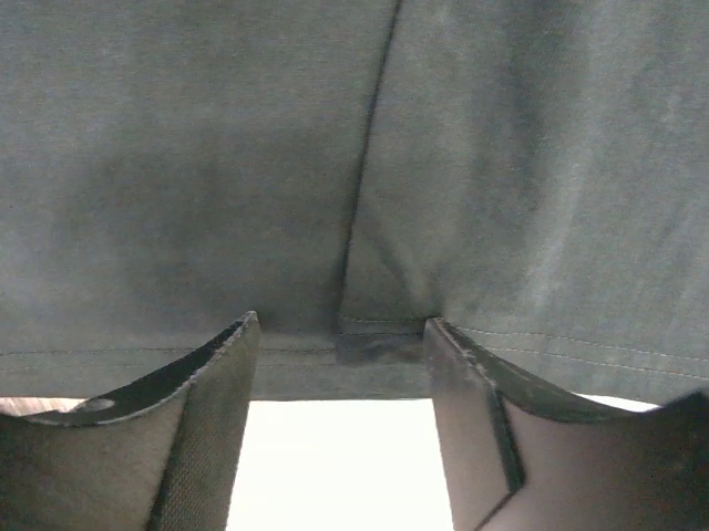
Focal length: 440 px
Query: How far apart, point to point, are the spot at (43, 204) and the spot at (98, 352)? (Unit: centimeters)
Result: 6.2 cm
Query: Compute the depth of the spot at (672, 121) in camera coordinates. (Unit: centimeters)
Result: 11.8 cm
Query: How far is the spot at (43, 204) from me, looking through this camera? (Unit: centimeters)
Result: 13.0 cm
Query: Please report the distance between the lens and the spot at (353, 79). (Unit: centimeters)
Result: 11.1 cm
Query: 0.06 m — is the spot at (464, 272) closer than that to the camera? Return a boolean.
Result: False
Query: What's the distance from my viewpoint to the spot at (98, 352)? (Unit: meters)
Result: 0.165 m
